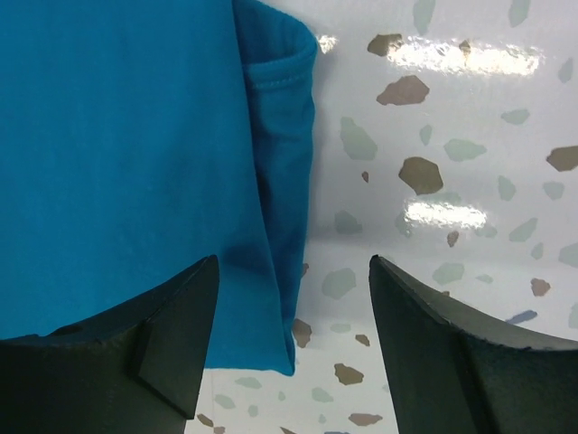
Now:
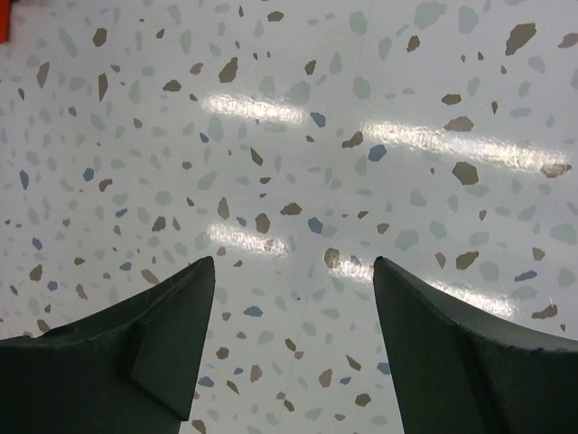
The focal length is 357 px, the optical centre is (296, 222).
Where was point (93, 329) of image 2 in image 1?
on the gripper
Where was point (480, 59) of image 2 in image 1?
out of view
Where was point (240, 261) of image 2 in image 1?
hidden
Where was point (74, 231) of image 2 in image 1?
out of view
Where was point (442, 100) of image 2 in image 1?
[370, 49]
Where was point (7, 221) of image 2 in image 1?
out of view
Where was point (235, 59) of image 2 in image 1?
out of view
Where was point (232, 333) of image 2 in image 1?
hidden
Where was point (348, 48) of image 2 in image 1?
out of view
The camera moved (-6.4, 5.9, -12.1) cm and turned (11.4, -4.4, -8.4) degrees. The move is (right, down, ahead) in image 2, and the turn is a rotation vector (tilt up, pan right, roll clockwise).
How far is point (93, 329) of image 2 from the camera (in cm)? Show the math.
Match in image 1: it moves with the camera, so can't triangulate
Depth ~ 7.5 cm
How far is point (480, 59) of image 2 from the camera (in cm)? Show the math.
Match in image 1: out of view, so can't triangulate
Depth ~ 26.3 cm
